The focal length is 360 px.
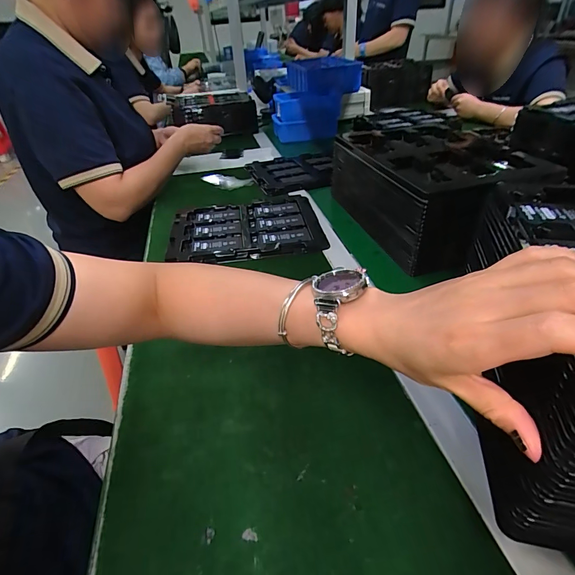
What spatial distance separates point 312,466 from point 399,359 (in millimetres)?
147

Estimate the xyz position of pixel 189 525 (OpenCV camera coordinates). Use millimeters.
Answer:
(-78, 191, 287)

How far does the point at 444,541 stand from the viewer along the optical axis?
0.272 m

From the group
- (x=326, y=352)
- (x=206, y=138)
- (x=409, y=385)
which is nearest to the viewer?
(x=409, y=385)

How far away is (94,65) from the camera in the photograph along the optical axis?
0.728 meters

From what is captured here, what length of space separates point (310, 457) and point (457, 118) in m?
1.277

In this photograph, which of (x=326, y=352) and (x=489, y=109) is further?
(x=489, y=109)

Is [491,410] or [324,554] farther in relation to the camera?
[324,554]

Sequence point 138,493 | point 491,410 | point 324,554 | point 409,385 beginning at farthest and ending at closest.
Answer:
1. point 409,385
2. point 138,493
3. point 324,554
4. point 491,410

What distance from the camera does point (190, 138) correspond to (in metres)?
0.853

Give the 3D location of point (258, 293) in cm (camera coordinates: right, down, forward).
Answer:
(-2.5, 0.5, 31.1)

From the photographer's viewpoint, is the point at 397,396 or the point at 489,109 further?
the point at 489,109

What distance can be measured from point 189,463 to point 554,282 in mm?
314

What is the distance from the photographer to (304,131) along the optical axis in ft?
3.927

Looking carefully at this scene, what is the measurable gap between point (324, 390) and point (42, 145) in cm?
66.5

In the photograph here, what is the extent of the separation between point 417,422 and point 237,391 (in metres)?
0.188

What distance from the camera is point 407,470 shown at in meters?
0.317

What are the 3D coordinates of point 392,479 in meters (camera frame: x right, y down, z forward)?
(0.091, 0.167, 0.311)

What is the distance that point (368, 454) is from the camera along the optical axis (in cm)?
33.0

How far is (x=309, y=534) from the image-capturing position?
27.9 cm

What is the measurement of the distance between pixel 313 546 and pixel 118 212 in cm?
69.4

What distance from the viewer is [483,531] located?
276mm

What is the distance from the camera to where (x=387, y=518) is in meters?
0.286
